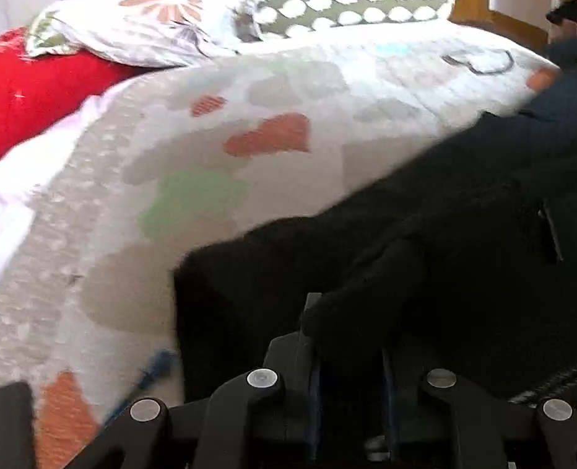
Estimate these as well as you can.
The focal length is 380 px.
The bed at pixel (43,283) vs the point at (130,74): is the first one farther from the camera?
no
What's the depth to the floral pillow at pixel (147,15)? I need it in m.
about 0.561m
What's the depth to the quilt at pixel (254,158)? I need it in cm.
about 34.5cm
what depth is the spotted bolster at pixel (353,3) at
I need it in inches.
about 23.9in
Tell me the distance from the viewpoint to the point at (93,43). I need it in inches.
about 21.5in
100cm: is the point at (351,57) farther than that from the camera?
no
